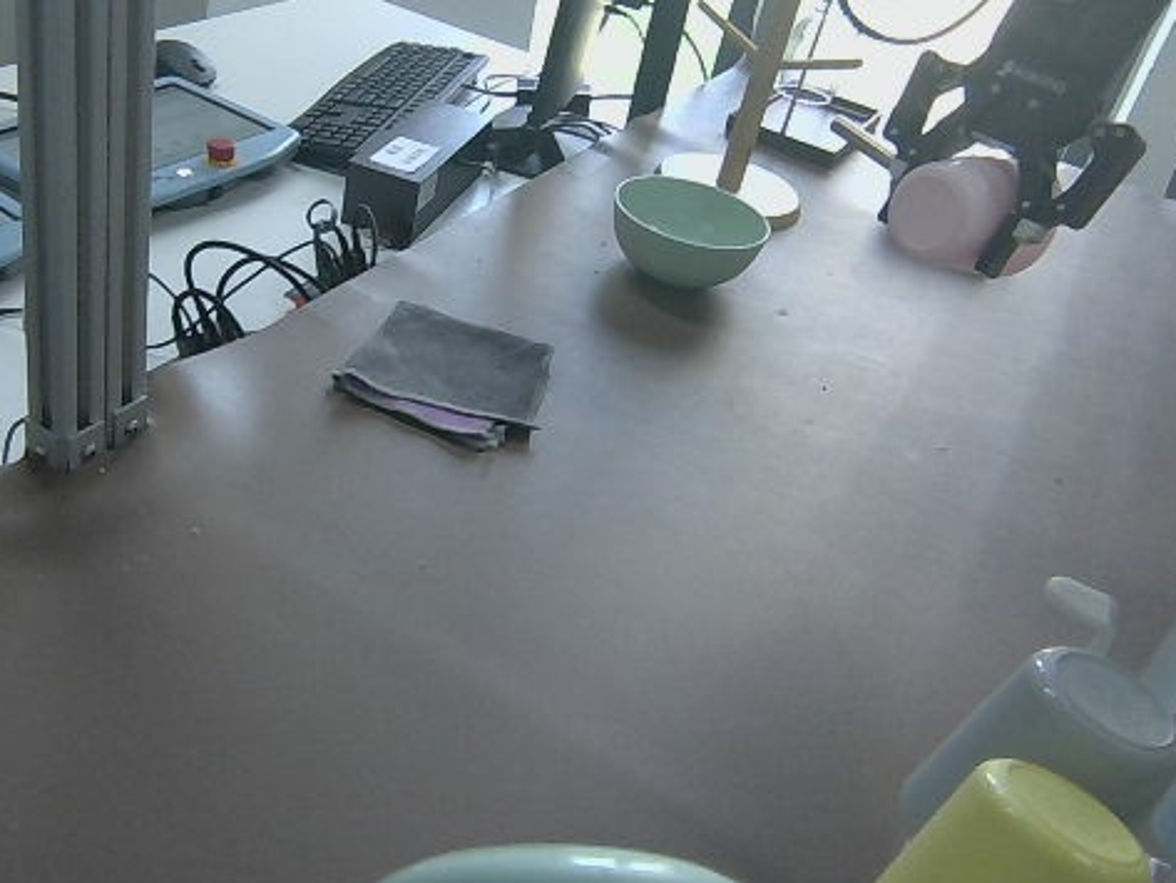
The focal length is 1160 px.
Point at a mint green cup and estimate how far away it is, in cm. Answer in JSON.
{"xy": [692, 237], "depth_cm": 101.3}
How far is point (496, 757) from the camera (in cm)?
53.8
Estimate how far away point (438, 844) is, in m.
0.49
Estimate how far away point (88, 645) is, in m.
0.55
